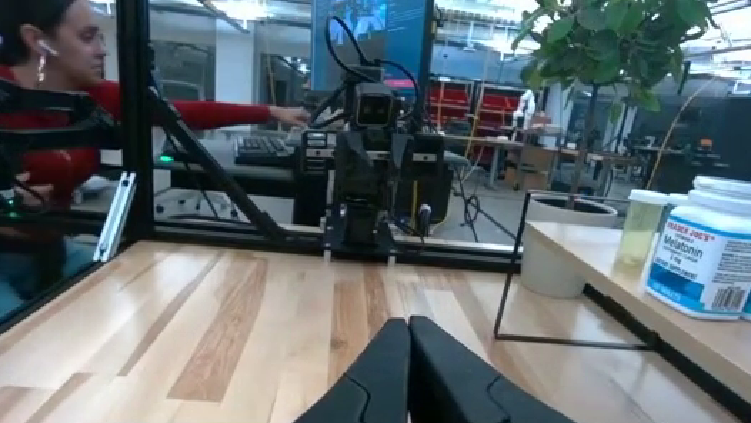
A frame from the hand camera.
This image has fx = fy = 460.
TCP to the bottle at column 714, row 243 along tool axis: 17.6 centimetres
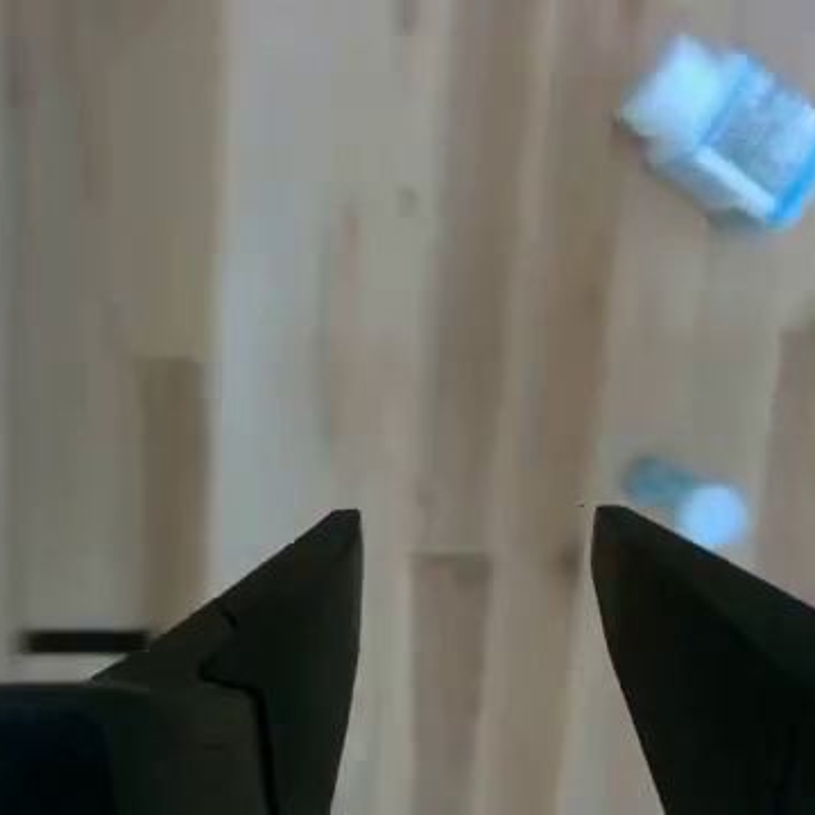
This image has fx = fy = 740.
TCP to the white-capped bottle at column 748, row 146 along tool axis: 21.4 centimetres
